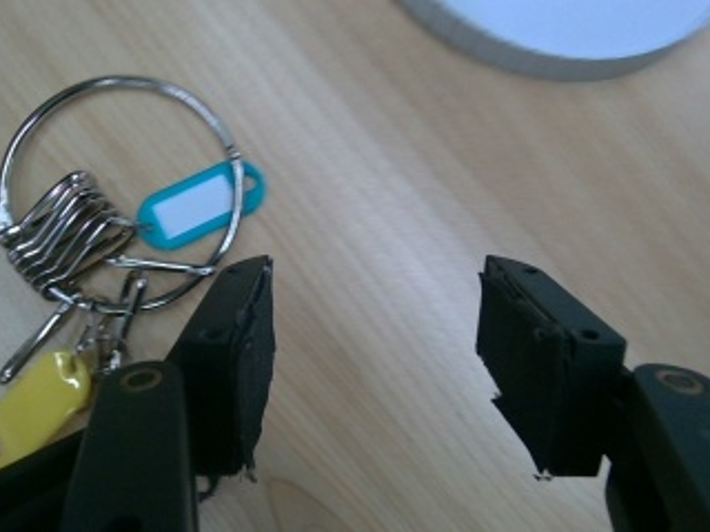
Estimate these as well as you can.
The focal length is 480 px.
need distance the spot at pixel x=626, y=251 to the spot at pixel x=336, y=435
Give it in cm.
About 13.3cm, straight-line.
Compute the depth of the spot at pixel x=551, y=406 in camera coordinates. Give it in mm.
That's 77mm.
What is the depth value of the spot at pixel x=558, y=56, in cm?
18.8cm from the camera.
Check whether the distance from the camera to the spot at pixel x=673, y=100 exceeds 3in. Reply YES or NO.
YES.
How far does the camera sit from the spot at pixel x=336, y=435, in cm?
Estimated at 16.9cm.
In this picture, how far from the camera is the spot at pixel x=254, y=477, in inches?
The camera is 6.2in from the spot at pixel x=254, y=477.
